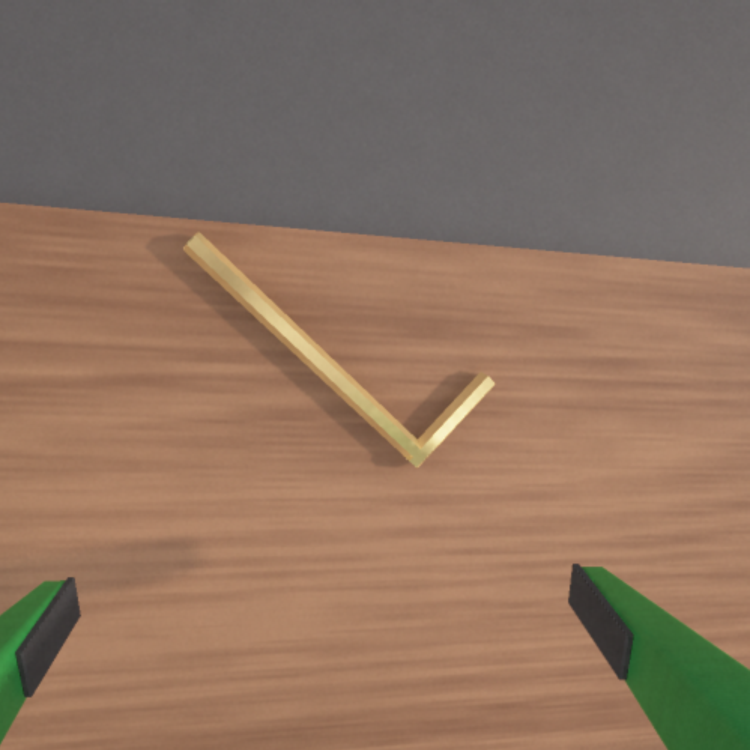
Does reaching point (687, 400) mean moving the hand left or right?
Answer:
right
Compared with the jaws, is point (181, 624) on the left or the right?
Answer:
left
sideways and vertical correction to aim the gripper at the hex key in millimetres? Number only. Count left and up as positive.
Answer:
(-1, +34)
You're looking through the wrist camera. How would you move to aim straight at point (299, 400) in millimetres? Number only. Positive means left and up.
Answer:
(+5, +26)
How far forward, along the gripper's axis, is point (299, 400) from the tips of the jaws in millimetres? Number only.
Answer:
28
Along the approach direction, how far must the gripper still advance to reach the hex key in millimetres? Number only.
Answer:
26
how far in front of the tool tip is point (181, 624), along the approach
[millimetres] Number only.
Answer:
19
Compute the up-down displacement of point (181, 624) from the gripper's pointing axis in the gripper's frame. [millimetres] Number only. Use signs: + is up.
Answer:
-21
